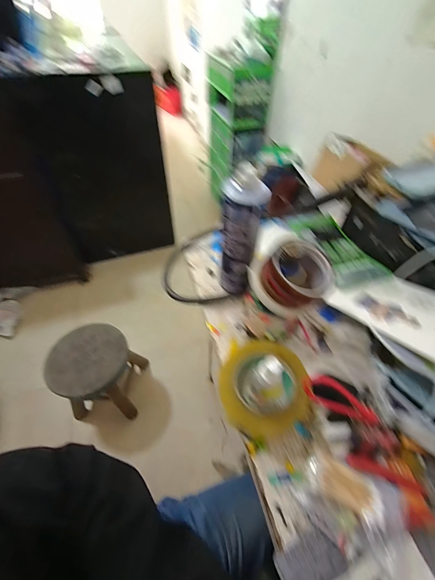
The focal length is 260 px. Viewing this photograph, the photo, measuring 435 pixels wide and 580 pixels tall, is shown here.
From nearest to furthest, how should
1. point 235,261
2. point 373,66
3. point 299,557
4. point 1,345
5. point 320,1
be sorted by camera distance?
point 299,557 → point 235,261 → point 373,66 → point 320,1 → point 1,345

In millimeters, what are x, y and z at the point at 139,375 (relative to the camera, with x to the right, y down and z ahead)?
(-332, 365, 1092)

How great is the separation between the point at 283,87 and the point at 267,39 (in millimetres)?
227

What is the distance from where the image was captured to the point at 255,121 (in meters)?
1.44

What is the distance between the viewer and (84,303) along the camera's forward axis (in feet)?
4.83

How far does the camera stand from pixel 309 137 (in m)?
1.17

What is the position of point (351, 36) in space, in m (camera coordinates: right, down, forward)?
(0.482, -0.912, 0.924)

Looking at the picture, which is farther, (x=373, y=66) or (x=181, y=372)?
(x=181, y=372)

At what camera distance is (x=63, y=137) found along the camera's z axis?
1.13m

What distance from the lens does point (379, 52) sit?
857 millimetres

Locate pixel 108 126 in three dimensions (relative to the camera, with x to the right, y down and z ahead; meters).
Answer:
(-0.490, -0.733, 1.152)

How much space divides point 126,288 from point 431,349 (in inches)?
58.50

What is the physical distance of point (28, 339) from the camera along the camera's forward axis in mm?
1252

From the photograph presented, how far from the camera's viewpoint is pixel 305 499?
0.973 feet

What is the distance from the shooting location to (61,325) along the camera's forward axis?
133.4 centimetres

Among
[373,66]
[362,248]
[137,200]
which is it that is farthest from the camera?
[137,200]

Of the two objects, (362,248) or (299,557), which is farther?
(362,248)

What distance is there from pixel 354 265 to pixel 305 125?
1.03m

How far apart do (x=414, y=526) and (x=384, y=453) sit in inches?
2.79

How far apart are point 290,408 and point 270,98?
1565 millimetres

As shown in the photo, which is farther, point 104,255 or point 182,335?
point 104,255

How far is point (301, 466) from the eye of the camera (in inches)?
12.51

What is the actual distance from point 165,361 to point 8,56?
138.4 centimetres
